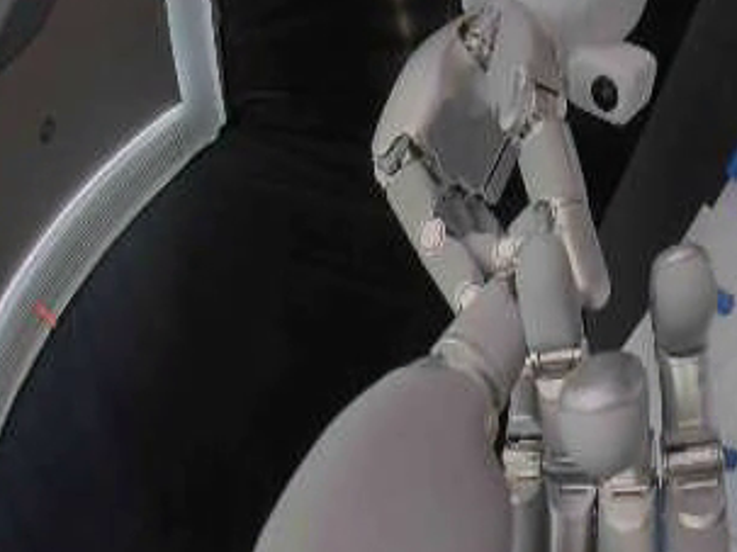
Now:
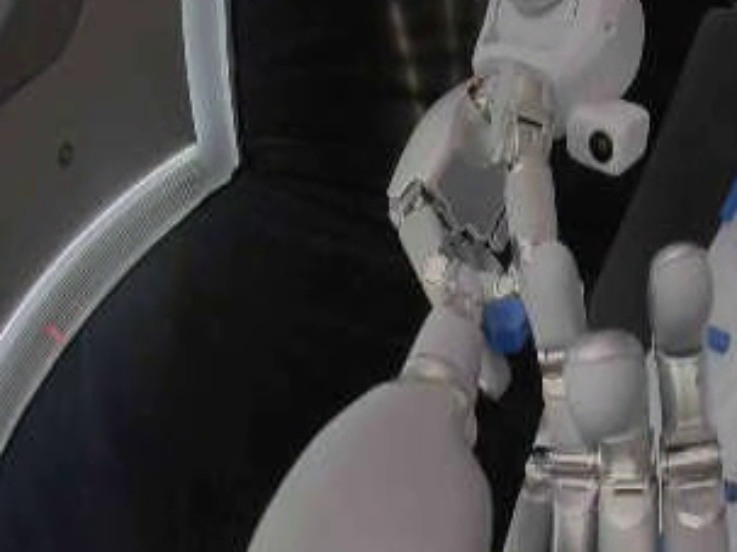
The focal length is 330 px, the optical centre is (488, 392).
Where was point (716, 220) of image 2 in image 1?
[723, 175]
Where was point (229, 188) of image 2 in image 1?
[216, 146]
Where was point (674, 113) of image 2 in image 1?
[682, 64]
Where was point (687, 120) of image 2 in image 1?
[693, 72]
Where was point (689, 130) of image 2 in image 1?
[695, 82]
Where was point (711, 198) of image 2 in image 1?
[717, 153]
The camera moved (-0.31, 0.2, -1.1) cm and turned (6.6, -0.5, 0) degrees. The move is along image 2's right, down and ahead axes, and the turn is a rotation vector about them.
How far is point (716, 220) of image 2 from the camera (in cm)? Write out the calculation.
In image 1: (723, 175)
Lens distortion: too large to triangulate
Depth by eye ≈ 32.0 cm
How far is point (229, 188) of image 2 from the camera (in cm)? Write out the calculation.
In image 1: (216, 146)
Lens distortion: too large to triangulate
Depth by eye ≈ 131.5 cm
